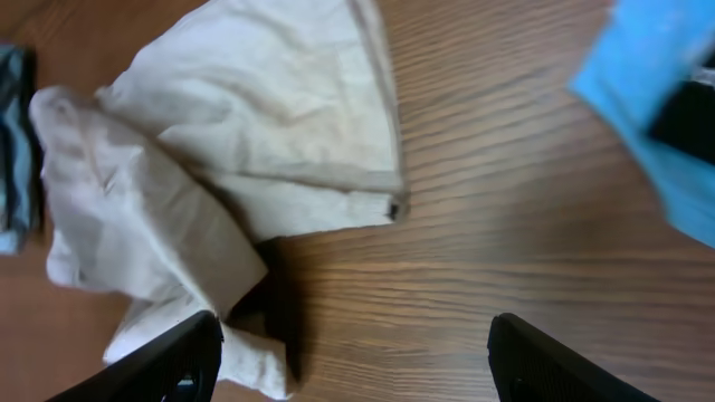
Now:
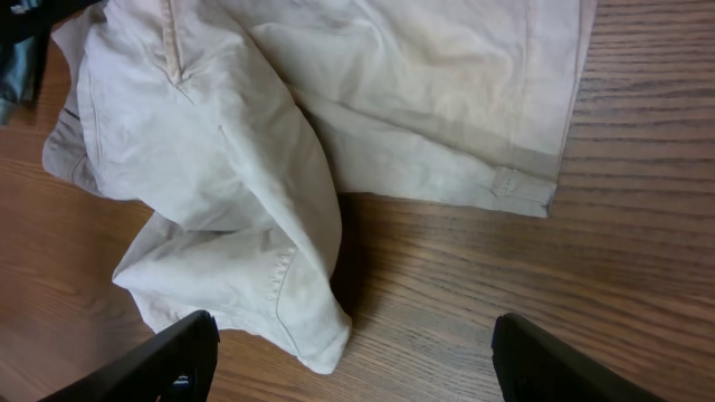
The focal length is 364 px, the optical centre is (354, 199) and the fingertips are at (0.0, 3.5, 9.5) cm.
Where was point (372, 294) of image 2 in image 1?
[310, 320]
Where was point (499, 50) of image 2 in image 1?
[330, 101]
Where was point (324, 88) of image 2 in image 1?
[225, 164]
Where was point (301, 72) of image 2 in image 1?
[207, 156]
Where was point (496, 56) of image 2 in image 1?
[330, 106]
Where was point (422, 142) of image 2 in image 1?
[294, 187]
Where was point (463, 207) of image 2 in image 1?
[342, 230]
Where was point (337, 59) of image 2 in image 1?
[226, 139]
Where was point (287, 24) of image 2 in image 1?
[190, 121]
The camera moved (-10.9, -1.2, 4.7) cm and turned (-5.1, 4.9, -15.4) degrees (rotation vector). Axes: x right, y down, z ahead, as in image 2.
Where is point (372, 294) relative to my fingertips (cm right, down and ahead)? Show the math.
Match in image 1: (310, 320)
Lens distortion: small
Without the rotation = (310, 320) rotated by (5.1, -4.9, 15.4) degrees = (253, 267)
Disparity in x = 253 - 372 = -119 px
Pixels from centre = 253 - 354 = -101 px
Depth = (focal length * move right - pixels from centre * move ahead) / disparity = (364 * (-10.9) - (-101) * 4.7) / (-119) = (-3967.6 - (-474.7)) / (-119) = -3492.9 / (-119) = 29.4 cm
Right of the camera = (x - centre x) * depth / focal length = (372 - 354) * 29.4 / 364 = 1.5 cm
Down from the camera = (y - centre y) * depth / focal length = (294 - 199) * 29.4 / 364 = 7.7 cm
Offset = (right, down, depth) - fingertips = (1.5, 7.7, 29.4) - (0.0, 3.5, 9.5) = (1.5, 4.2, 19.9) cm
Is that point where the fingertips would close? no
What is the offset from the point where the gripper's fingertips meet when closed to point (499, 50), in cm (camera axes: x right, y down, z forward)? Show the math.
Match in image 1: (330, 101)
Lens distortion: small
Without the rotation = (330, 101) rotated by (5.1, -4.9, 15.4) degrees = (330, 58)
Disparity in x = 330 - 499 = -169 px
Pixels from centre = 330 - 354 = -24 px
Depth = (focal length * move right - pixels from centre * move ahead) / disparity = (364 * (-10.9) - (-24) * 4.7) / (-169) = (-3967.6 - (-112.8)) / (-169) = -3854.8 / (-169) = 22.8 cm
Right of the camera = (x - centre x) * depth / focal length = (499 - 354) * 22.8 / 364 = 9.1 cm
Down from the camera = (y - centre y) * depth / focal length = (50 - 199) * 22.8 / 364 = -9.3 cm
Offset = (right, down, depth) - fingertips = (9.1, -9.3, 22.8) - (0.0, 3.5, 9.5) = (9.1, -12.8, 13.3) cm
Is that point where the fingertips would close? no
